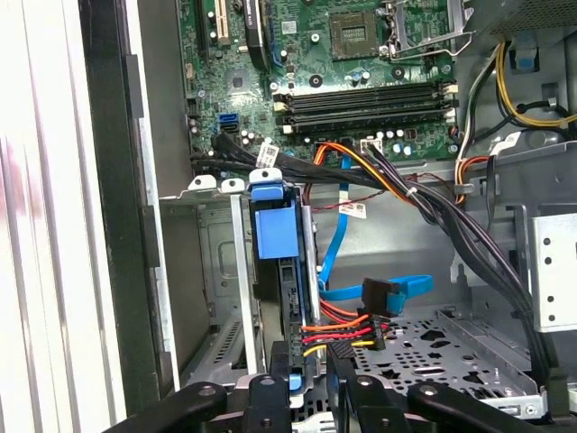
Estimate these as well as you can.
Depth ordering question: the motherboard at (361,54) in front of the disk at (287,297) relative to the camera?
no
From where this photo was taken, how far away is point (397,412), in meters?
From the lens, point (397,412) is about 0.094 m away.
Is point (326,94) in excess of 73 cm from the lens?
no
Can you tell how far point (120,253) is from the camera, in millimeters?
Relative to the camera, point (120,253) sits at a depth of 177 mm.
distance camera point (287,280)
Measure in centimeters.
The estimated depth of point (287,280) from the camera is 19.8 cm.
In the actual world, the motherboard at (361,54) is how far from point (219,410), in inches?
The actual distance between the motherboard at (361,54) and point (219,410) is close to 12.3 in.
